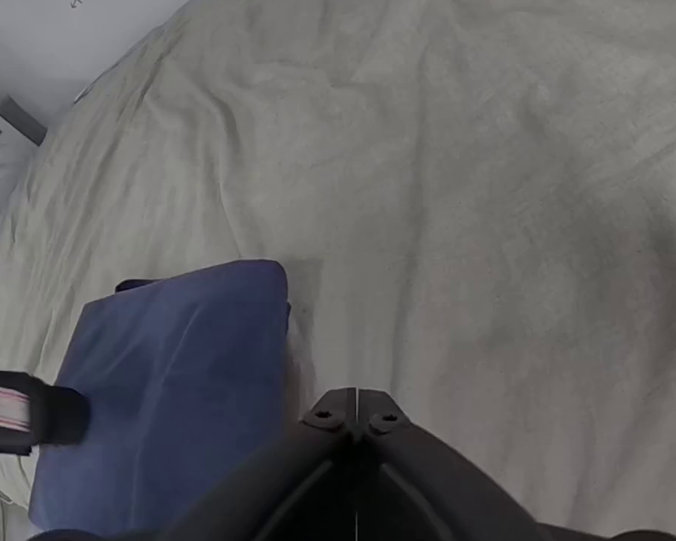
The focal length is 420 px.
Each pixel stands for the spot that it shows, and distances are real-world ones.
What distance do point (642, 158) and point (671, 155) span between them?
14mm

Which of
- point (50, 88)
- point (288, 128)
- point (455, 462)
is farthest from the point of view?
point (50, 88)

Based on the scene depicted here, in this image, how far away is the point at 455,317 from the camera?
0.596 feet

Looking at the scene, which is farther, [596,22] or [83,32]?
[83,32]

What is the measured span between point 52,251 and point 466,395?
585mm

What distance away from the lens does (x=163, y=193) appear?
0.39 metres

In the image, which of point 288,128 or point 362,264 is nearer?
point 362,264

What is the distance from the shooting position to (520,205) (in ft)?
0.60

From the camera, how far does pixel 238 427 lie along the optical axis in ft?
0.55

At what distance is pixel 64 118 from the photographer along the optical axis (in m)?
1.16

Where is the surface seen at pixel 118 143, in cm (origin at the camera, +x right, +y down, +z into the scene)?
(-32.6, -17.7, 55.0)

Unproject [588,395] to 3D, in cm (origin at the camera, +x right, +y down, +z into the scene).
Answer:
(9.2, 5.0, 13.6)

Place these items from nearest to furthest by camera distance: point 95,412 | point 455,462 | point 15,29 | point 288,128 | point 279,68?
point 455,462 → point 95,412 → point 288,128 → point 279,68 → point 15,29

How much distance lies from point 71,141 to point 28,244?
315 mm

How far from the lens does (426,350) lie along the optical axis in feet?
0.60

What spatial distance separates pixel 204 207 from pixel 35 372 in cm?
29.5

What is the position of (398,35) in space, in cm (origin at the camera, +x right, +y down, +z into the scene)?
(4.5, -17.7, 28.4)

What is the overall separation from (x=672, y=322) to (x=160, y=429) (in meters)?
0.23

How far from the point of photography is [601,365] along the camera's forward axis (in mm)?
137

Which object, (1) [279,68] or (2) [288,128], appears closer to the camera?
(2) [288,128]

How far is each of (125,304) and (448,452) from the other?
26.1 centimetres

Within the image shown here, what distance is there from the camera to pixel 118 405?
22.4 centimetres

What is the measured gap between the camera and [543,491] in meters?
0.13
